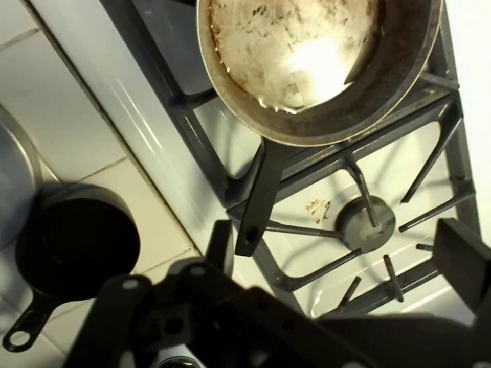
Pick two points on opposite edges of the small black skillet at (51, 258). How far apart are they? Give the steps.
Physical size ≈ 7.7 cm
Opposite edges: (26, 225), (82, 299)
Size in pixels = √((82 - 26)² + (299 - 225)²) = 93 px
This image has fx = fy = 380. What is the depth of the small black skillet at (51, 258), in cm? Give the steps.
Distance = focal length · physical size / size in pixels = 380 · 7.7 / 93 = 31.5 cm
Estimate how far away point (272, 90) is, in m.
0.305
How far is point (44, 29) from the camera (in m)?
0.273
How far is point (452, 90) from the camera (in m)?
0.369
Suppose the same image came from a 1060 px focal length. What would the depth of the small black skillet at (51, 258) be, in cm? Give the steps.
Distance = focal length · physical size / size in pixels = 1060 · 7.7 / 93 = 87.8 cm
